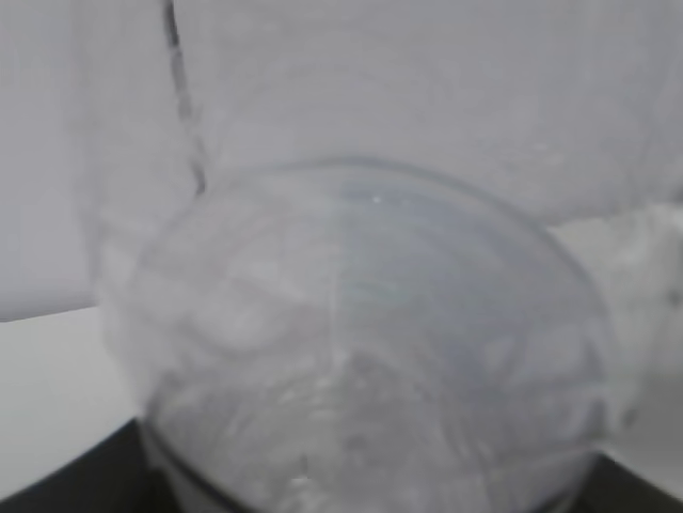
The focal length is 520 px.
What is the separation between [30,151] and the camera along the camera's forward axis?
0.318 metres

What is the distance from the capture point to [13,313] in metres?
0.355

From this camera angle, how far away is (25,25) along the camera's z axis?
290 mm

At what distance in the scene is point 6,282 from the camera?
0.349 m

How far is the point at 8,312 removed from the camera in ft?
1.161
